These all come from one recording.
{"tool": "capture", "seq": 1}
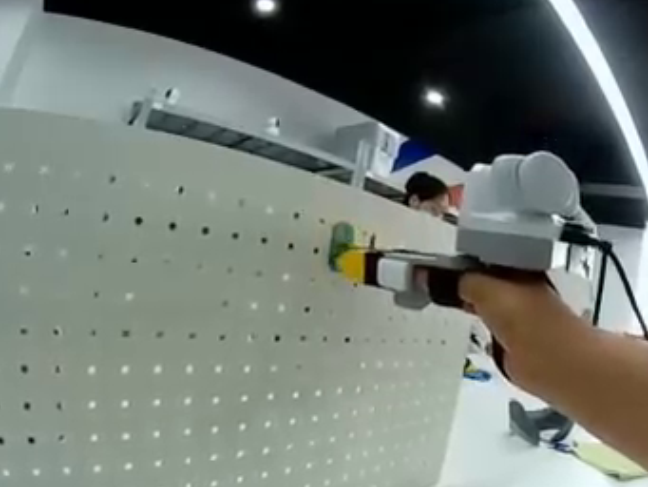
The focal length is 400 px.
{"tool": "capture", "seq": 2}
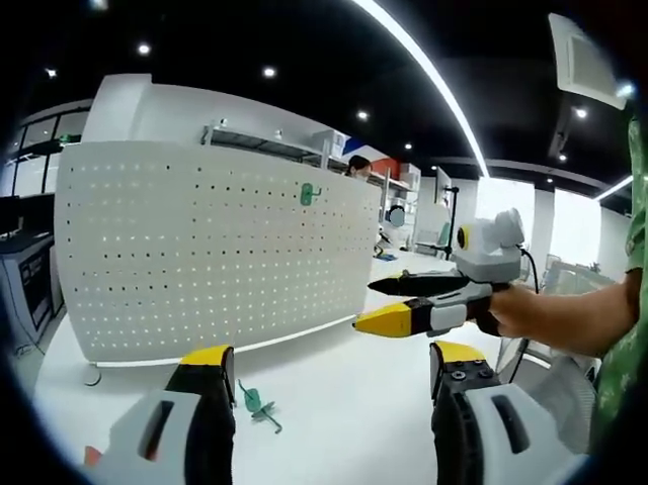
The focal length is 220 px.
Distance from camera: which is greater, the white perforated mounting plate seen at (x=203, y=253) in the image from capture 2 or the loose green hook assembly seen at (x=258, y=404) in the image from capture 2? white perforated mounting plate
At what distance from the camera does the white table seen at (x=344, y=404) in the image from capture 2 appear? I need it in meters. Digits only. 0.27
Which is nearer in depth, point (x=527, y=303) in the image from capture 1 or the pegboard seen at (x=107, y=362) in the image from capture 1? point (x=527, y=303) in the image from capture 1
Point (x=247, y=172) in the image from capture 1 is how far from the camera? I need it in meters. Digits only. 0.31
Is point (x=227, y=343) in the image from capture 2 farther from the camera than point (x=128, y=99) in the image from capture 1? No.
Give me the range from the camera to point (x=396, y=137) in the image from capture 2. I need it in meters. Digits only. 3.95
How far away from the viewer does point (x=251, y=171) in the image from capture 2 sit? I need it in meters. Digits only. 0.32
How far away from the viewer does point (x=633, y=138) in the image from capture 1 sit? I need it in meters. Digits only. 2.55
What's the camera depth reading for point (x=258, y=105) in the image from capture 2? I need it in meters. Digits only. 2.44
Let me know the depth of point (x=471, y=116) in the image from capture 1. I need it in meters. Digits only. 3.76
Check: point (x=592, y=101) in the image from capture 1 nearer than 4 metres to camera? Yes.
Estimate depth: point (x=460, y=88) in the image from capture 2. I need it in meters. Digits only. 1.83
